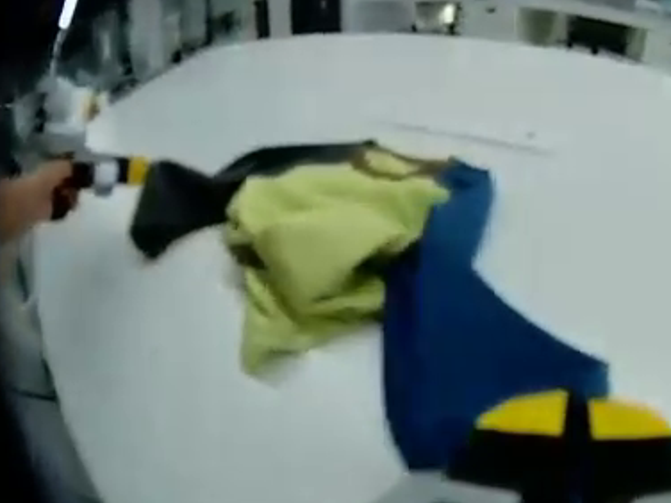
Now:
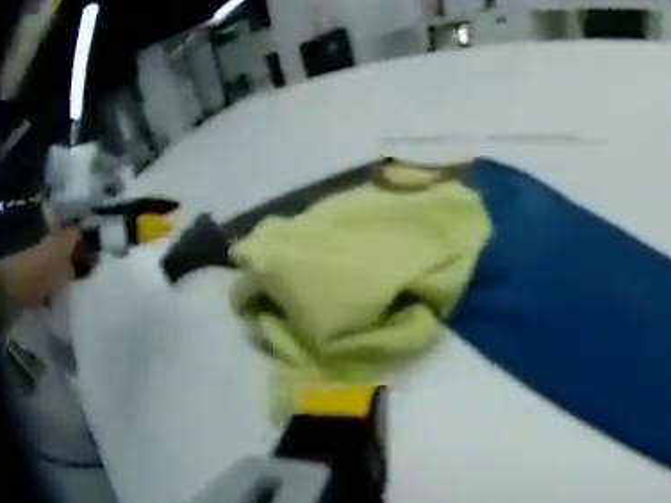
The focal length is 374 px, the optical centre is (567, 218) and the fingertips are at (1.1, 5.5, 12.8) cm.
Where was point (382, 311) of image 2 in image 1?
[350, 277]
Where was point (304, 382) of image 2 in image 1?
[276, 333]
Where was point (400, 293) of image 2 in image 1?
[364, 263]
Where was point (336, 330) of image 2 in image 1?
[318, 293]
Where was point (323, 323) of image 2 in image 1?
[306, 285]
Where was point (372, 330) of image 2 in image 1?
[345, 296]
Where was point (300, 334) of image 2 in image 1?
[280, 291]
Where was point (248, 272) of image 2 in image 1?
[238, 227]
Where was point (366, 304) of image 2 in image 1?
[342, 272]
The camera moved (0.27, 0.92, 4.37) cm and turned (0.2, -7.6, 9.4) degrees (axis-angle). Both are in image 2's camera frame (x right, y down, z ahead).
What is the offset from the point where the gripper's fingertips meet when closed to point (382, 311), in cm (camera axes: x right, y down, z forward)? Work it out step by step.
In image 1: (350, 277)
Lens distortion: too large to triangulate
Estimated depth ≈ 19.6 cm
Right of the camera ≈ -10.9 cm
Down from the camera ≈ 5.4 cm
From the fingertips = (right, down, depth) - fingertips = (-10.9, 5.4, 19.6) - (1.1, 5.5, 12.8) = (-12.0, -0.1, 6.8) cm
Is that point where the fingertips would close? no
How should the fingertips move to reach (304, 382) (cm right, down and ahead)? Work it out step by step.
In image 1: (276, 333)
Lens distortion: too large to triangulate
Estimated depth ≈ 17.7 cm
Right of the camera ≈ -16.7 cm
Down from the camera ≈ 10.4 cm
From the fingertips = (right, down, depth) - fingertips = (-16.7, 10.4, 17.7) - (1.1, 5.5, 12.8) = (-17.8, 4.9, 4.9) cm
Is that point where the fingertips would close? no
